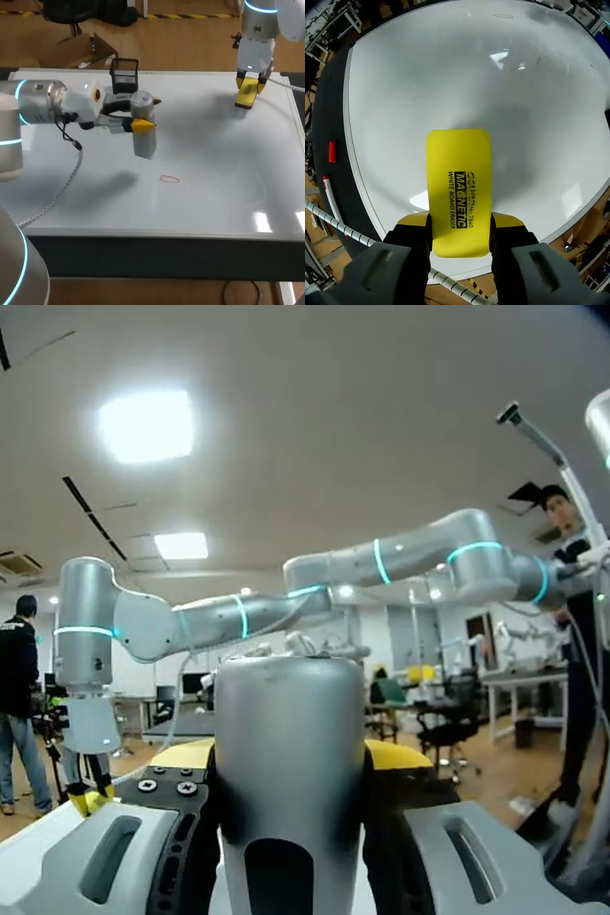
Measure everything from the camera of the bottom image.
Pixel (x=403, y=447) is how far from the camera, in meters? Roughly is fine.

1.87 meters.

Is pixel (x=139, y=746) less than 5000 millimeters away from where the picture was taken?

Yep.

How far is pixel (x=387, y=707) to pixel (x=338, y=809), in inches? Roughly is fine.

90 inches.

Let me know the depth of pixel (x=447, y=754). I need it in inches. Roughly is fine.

87 inches.

